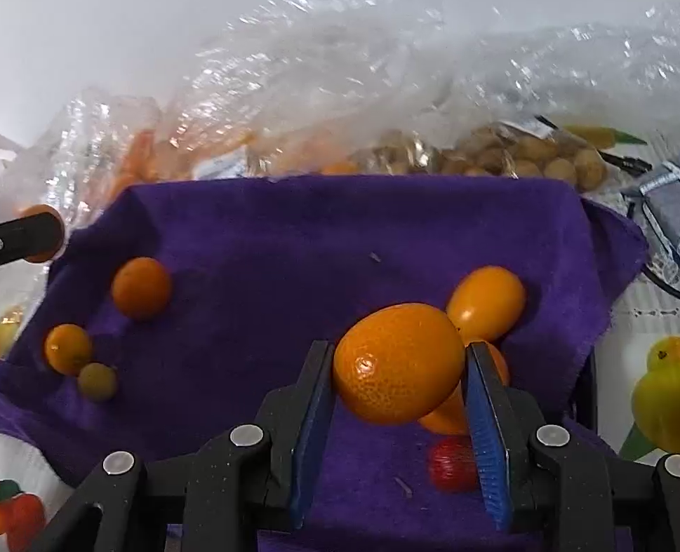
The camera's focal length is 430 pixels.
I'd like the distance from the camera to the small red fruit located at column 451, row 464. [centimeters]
14.5
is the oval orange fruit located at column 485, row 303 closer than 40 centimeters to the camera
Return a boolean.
true
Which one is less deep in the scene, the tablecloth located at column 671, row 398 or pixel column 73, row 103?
tablecloth located at column 671, row 398
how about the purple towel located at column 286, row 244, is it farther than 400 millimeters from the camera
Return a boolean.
false
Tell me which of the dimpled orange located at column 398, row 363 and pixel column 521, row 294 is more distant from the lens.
pixel column 521, row 294
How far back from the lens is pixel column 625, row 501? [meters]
0.058
